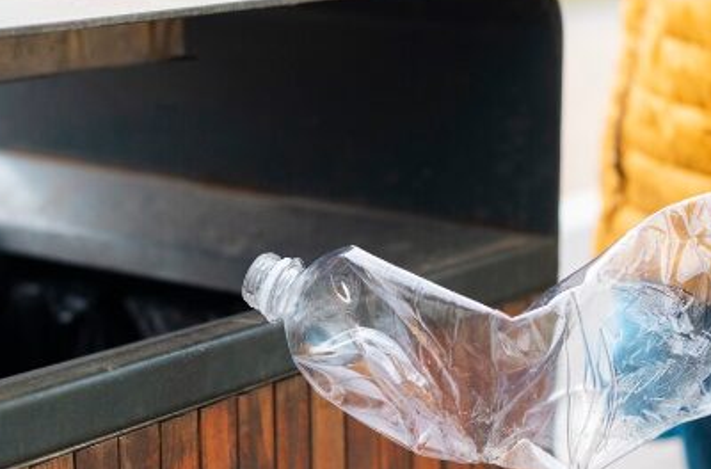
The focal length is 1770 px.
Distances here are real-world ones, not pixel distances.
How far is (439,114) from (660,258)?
449 mm

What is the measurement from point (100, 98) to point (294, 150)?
309 millimetres

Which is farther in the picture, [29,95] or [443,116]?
[29,95]

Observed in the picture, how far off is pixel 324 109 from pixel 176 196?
23 cm

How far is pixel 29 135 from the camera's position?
7.62 feet

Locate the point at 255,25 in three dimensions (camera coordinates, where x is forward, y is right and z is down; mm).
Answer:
(2029, -115, -240)

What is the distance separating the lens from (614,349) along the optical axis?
154 centimetres

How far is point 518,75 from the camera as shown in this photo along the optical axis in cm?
188

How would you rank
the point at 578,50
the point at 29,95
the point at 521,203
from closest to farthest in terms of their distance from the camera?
the point at 521,203 < the point at 29,95 < the point at 578,50

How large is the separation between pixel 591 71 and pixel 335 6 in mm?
6946

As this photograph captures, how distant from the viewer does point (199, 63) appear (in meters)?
2.10

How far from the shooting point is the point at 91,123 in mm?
2255

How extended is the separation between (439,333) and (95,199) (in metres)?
0.75

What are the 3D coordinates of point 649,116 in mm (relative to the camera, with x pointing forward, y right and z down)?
(2119, 349, -141)

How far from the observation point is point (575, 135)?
722 cm

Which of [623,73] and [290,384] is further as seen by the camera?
[623,73]

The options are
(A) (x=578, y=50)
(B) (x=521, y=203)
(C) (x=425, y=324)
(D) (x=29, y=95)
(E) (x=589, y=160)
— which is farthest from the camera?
(A) (x=578, y=50)

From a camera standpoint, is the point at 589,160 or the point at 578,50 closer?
the point at 589,160

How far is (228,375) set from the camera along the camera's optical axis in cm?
154

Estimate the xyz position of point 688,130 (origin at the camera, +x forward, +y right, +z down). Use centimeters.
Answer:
(202, 38, -12)

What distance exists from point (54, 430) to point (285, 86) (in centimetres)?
74

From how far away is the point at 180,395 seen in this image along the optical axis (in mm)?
1497

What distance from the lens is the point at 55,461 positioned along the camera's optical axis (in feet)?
4.57
